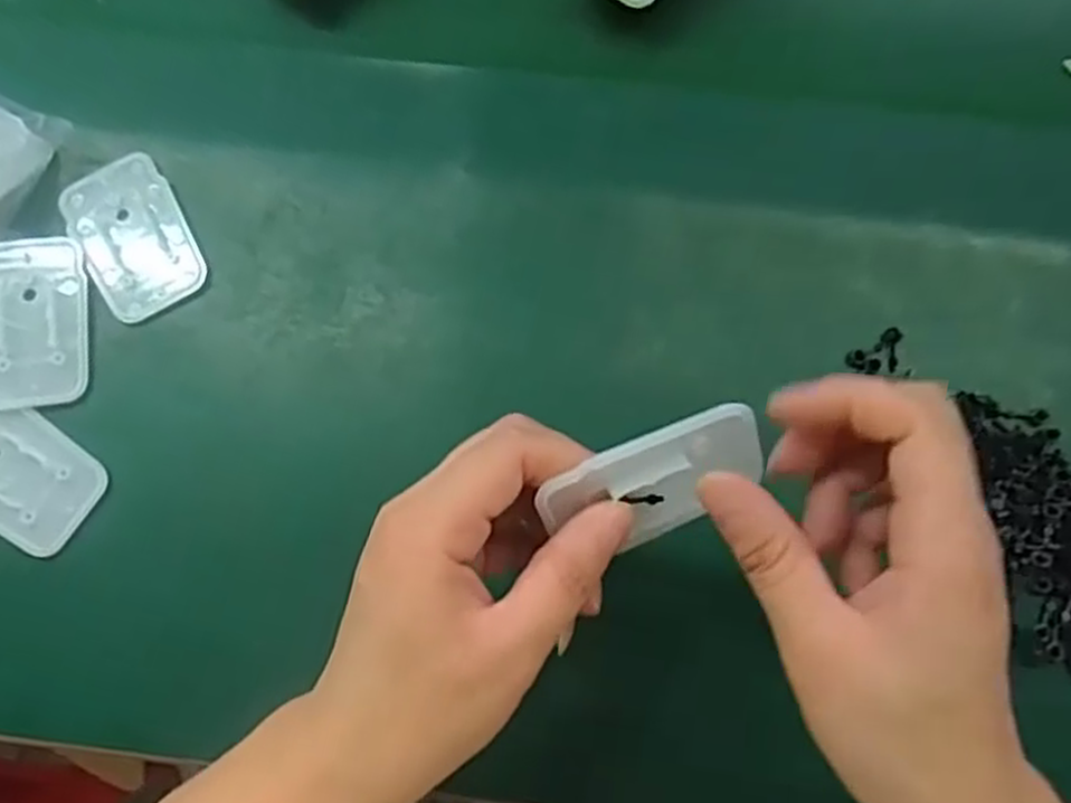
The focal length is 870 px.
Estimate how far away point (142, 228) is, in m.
0.364
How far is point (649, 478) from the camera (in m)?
0.263
